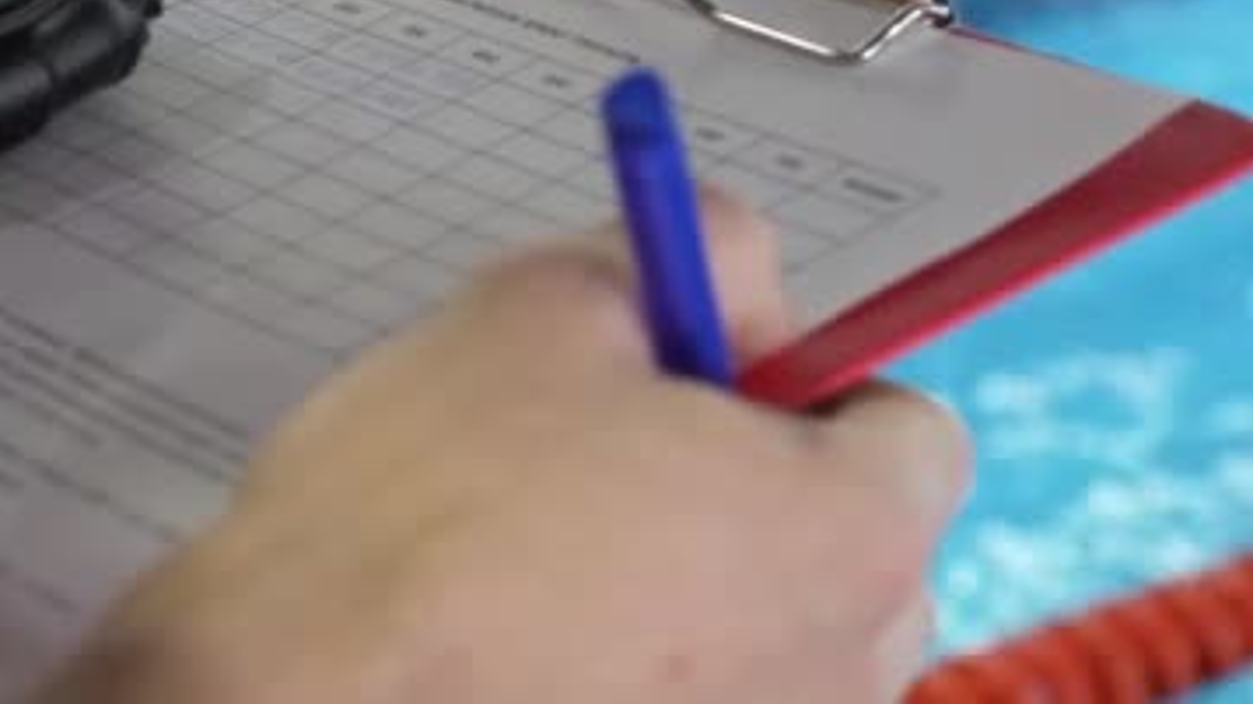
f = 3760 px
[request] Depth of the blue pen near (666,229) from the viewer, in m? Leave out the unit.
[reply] 0.706
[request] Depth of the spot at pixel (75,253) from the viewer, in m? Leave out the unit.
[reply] 0.849
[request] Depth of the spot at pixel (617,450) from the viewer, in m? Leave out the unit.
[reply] 0.680
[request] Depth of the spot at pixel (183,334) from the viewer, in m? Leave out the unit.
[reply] 0.814
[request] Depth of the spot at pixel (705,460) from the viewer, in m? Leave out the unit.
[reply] 0.684
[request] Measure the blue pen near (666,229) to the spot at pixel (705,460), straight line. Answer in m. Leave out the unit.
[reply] 0.047
